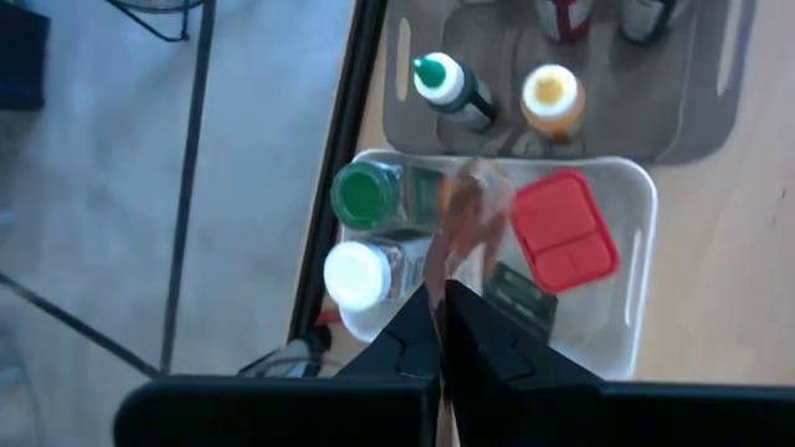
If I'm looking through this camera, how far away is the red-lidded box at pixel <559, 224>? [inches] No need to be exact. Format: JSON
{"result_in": 9}
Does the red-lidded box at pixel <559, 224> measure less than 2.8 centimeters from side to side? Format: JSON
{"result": false}
